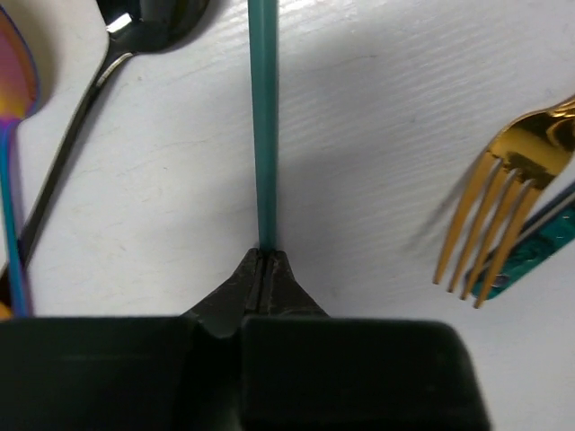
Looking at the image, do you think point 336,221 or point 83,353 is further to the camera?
point 336,221

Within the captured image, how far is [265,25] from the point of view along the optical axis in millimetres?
108

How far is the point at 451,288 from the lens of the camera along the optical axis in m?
0.148

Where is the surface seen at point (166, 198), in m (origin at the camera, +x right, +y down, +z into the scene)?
(-0.046, -0.008, 0.143)

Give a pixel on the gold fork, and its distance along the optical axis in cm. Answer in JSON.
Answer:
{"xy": [503, 202], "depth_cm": 12.5}

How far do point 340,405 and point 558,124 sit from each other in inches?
5.02

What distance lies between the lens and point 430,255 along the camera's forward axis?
142 millimetres

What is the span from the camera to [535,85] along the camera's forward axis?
0.110m

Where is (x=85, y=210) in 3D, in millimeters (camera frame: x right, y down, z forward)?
(-84, -4, 150)

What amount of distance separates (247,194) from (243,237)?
2.0 cm

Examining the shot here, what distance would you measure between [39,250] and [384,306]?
6.33 inches

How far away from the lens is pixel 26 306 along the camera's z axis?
0.179 metres

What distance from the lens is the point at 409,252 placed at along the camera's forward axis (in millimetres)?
142

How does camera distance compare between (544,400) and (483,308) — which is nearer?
(483,308)

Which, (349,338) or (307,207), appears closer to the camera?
(349,338)

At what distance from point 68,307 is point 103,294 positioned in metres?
0.024

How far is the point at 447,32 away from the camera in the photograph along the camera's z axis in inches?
4.17

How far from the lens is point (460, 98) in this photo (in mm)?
114
